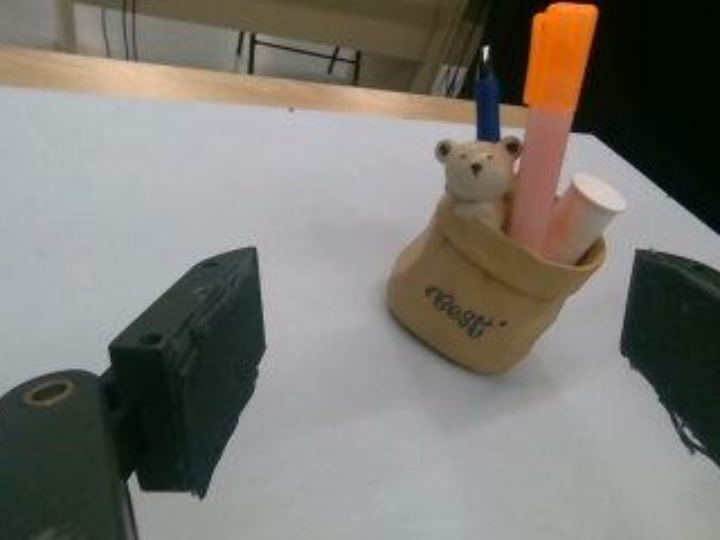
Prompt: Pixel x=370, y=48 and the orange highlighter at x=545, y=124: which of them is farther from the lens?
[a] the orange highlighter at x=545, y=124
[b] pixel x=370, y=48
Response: b

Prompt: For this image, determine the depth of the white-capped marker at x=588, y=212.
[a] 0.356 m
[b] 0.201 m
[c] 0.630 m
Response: b

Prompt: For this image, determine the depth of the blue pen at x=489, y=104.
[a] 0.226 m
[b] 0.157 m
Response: a

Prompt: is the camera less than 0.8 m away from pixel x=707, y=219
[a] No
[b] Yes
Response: a

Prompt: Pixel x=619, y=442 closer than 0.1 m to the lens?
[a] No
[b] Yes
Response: a

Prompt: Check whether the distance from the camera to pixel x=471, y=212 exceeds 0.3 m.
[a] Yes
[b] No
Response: b

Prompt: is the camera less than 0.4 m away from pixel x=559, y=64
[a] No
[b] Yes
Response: b

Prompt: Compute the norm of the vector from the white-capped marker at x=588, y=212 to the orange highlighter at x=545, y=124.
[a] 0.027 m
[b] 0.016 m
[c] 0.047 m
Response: c

